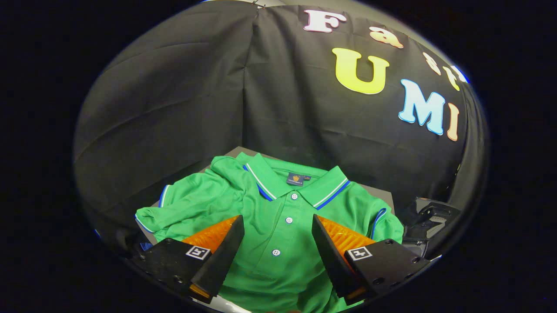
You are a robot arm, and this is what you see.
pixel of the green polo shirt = (278, 208)
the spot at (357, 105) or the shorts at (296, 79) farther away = No shorts visible.
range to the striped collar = 0.230 meters.
